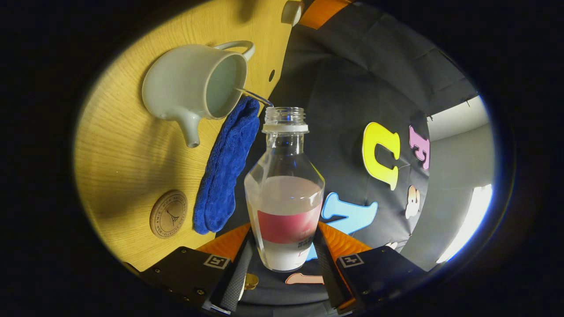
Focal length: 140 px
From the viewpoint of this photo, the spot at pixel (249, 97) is 28 cm away.
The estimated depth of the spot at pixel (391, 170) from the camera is 57 cm.
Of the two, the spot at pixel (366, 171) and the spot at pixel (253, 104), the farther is the spot at pixel (366, 171).
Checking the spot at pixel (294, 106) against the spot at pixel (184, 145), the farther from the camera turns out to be the spot at pixel (294, 106).
